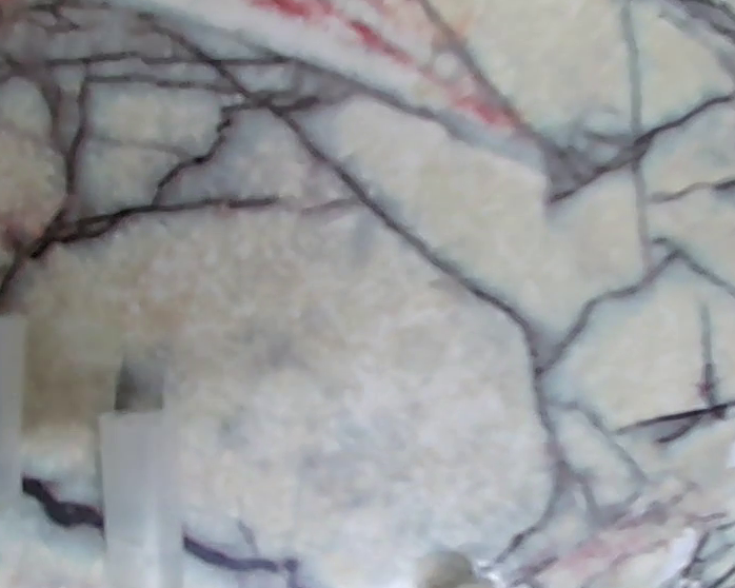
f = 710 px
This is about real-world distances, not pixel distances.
Quick check: how far is pixel (70, 57) from pixel (464, 237)? Use a full sentence.

The actual distance between pixel (70, 57) and pixel (464, 237) is close to 9.2 cm.

Quick check: how far is pixel (720, 295) from pixel (721, 332)? Use a full sentence.

The actual distance between pixel (720, 295) and pixel (721, 332) is close to 1.1 cm.

Quick check: how far is pixel (326, 174) from pixel (88, 104)? Use a full sentence.

The actual distance between pixel (326, 174) and pixel (88, 104) is close to 5.0 cm.

Is pixel (226, 150) in excess of 7 cm from the lens? Yes or no?

Yes.

Where along the depth axis is pixel (464, 237), counting from the camera? Use a full sentence.

Relative to the camera, pixel (464, 237) sits at a depth of 15.7 cm.

How far is pixel (326, 174) from where the picture was taken? Use a full sentence.

Measured from the camera, pixel (326, 174) is 14.4 cm away.

Is the distance from the camera to pixel (70, 57) greater than the distance to pixel (720, 295)? Yes or no?

No.

Of pixel (88, 104) and pixel (721, 332), is the latter farther from the camera? Yes or no?

Yes.

